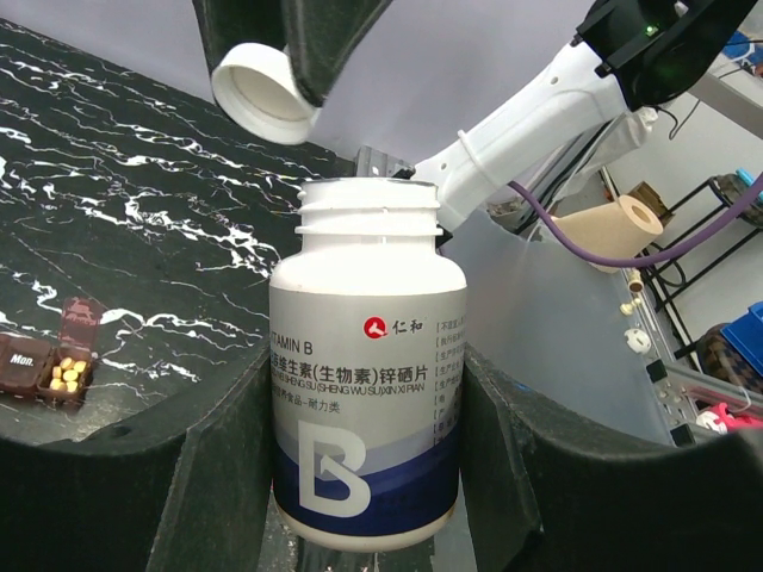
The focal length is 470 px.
the white cap near <255, 89> breadth (m) ... 0.037
camera-to-bottle near <370, 306> distance (m) ... 0.098
spatial distance the white cap near <255, 89> to the bottle near <370, 306> (m) ... 0.113
